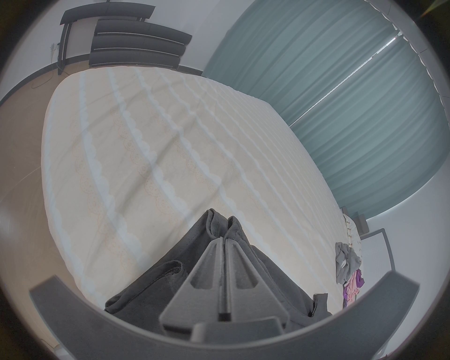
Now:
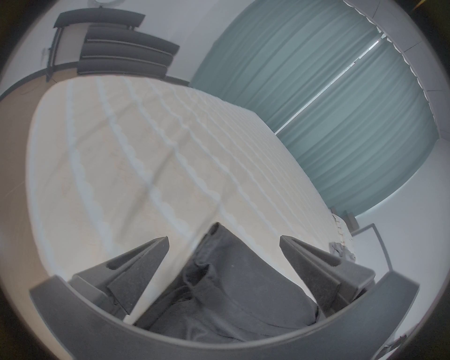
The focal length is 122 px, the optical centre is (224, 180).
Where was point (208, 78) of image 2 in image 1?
[222, 68]
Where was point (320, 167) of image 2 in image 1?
[334, 164]
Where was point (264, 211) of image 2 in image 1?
[267, 200]
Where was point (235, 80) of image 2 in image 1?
[249, 70]
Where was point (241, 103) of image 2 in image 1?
[255, 94]
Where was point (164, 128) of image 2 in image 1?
[171, 114]
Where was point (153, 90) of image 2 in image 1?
[163, 79]
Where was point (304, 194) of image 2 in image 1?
[314, 189]
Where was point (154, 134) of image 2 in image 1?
[162, 119]
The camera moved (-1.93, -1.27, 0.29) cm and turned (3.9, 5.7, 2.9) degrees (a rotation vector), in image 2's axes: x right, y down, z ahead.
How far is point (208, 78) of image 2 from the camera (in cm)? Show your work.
In image 1: (222, 68)
Lens distortion: too large to triangulate
Estimated depth ≈ 158.4 cm
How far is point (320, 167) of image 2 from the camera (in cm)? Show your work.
In image 1: (334, 164)
Lens distortion: too large to triangulate
Estimated depth ≈ 127.7 cm
